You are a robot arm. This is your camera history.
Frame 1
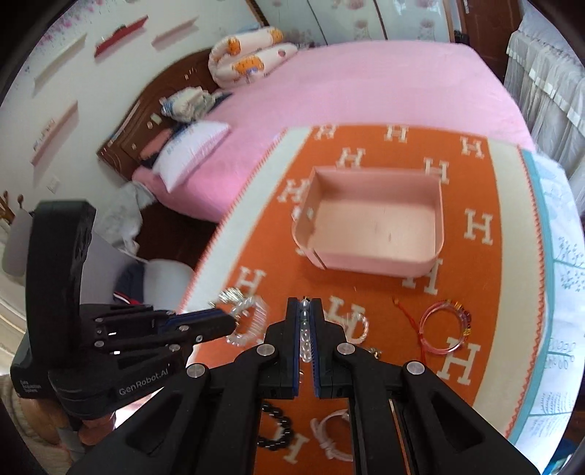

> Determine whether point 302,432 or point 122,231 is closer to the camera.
point 302,432
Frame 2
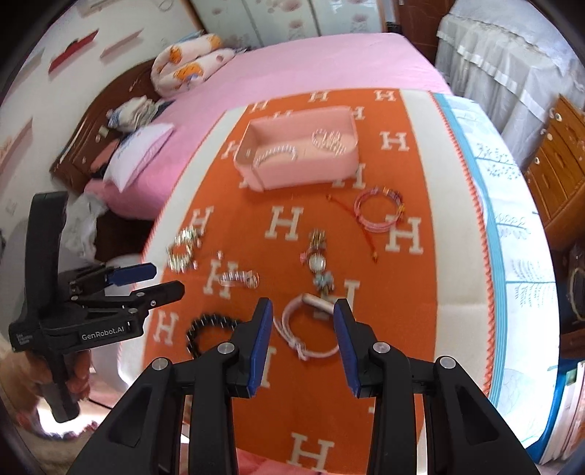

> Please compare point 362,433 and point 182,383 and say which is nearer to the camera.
point 182,383
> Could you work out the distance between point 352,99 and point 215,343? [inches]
20.0in
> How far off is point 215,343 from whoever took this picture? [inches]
9.5in
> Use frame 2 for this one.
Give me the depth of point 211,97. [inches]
38.4in
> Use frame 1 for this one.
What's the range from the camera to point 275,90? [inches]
40.0in
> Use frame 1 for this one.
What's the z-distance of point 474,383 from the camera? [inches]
5.8in
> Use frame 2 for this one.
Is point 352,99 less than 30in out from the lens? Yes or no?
yes
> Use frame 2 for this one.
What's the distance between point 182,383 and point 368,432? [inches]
7.7in
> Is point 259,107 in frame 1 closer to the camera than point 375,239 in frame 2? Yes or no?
no
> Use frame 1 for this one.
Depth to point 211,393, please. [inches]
2.4in
